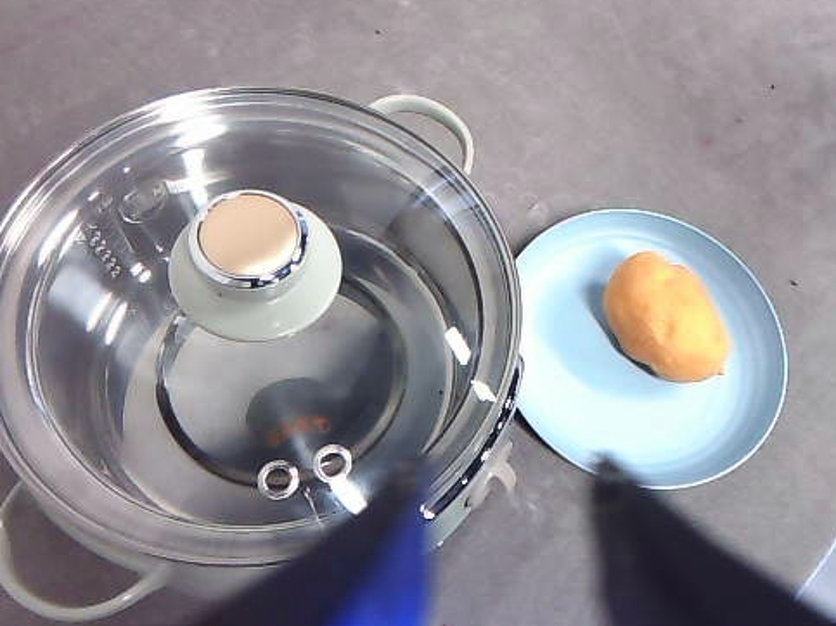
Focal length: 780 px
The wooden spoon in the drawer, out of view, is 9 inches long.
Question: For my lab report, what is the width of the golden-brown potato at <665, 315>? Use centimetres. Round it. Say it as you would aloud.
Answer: Seven centimetres.

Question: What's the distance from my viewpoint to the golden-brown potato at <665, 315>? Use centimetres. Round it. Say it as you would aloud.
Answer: Fifty centimetres.

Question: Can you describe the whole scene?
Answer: A pot with pale handles and a clear glass lid stands on a grey surface, on the left of the view. To its right is a light blue plate with a single golden-brown potato on it. The dark tips of a gripper reach in from the bottom edge.

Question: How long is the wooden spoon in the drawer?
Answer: 9 inches

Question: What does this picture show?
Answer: A pot with a clear glass lid sits beside a blue plate with a potato on it, with the gripper's jaws visible at the bottom.

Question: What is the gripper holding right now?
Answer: Nothing

